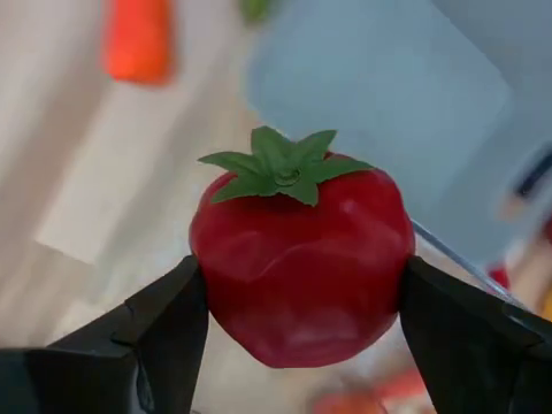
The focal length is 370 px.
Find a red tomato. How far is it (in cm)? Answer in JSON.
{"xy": [299, 270], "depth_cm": 8.9}
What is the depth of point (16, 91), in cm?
22.7
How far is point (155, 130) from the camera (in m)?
0.25
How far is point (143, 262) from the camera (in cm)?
27.7
